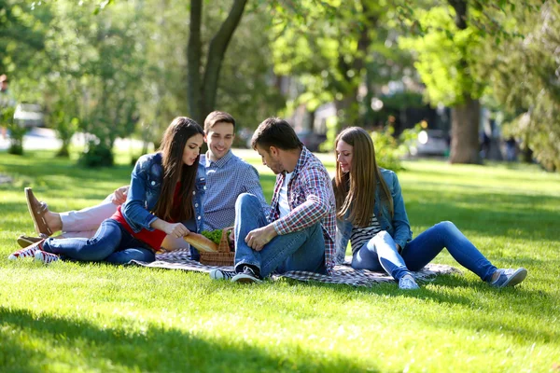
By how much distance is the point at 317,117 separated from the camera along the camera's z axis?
75562 mm

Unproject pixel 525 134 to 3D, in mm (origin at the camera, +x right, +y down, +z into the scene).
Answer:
(7216, -1526, 25156)

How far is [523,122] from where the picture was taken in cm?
2527

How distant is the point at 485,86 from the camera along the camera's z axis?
34.1 meters

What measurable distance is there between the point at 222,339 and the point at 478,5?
10085 mm

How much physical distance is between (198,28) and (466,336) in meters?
12.6

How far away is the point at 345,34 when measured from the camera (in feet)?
56.0

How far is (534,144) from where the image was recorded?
24.9 meters

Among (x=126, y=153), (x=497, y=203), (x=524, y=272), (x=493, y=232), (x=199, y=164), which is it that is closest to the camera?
(x=524, y=272)

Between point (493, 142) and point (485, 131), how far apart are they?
19.5 ft

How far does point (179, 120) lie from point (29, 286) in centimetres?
209

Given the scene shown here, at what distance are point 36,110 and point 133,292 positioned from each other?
210ft

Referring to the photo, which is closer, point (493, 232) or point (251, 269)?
point (251, 269)

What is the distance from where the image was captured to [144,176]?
746cm

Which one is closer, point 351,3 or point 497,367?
point 497,367

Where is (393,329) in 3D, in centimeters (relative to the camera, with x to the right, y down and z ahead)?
(68, 86, 511)

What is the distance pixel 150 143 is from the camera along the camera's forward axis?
3959 centimetres

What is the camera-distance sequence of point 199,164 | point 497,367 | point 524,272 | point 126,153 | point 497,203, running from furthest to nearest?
point 126,153
point 497,203
point 199,164
point 524,272
point 497,367

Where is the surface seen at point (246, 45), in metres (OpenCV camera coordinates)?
(-1.59, -6.79, 41.00)

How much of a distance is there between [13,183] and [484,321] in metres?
13.8

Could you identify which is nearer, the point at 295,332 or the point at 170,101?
the point at 295,332

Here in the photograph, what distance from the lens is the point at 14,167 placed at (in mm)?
23406

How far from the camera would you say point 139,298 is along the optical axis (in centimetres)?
582
